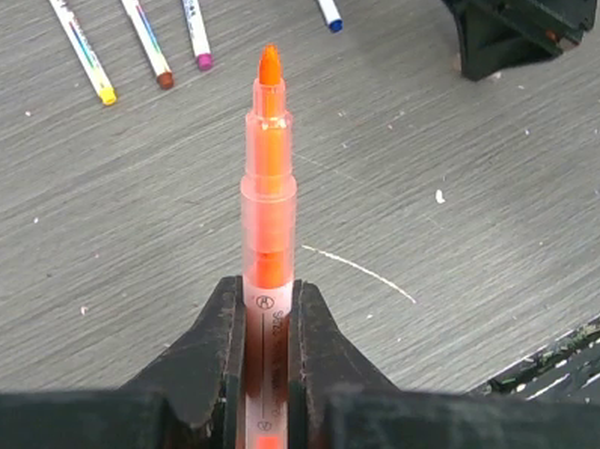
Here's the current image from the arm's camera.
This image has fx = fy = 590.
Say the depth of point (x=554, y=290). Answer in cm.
Approximately 38.7cm.

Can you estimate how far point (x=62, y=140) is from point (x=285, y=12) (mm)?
Approximately 176mm.

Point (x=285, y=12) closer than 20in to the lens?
Yes.

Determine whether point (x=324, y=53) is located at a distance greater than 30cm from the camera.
Yes.

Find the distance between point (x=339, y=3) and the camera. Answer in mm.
Approximately 419mm.

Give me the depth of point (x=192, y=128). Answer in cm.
Approximately 38.7cm.

